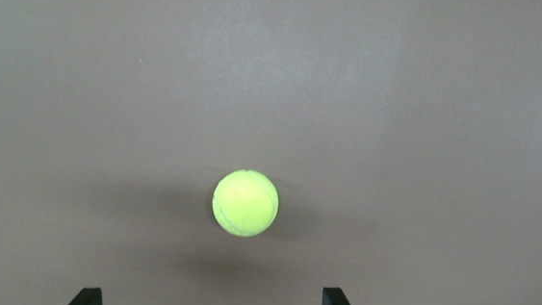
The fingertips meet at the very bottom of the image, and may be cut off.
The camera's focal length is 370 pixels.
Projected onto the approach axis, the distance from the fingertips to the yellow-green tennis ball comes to 188 millimetres.
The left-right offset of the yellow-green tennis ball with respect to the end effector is 18 millimetres right.
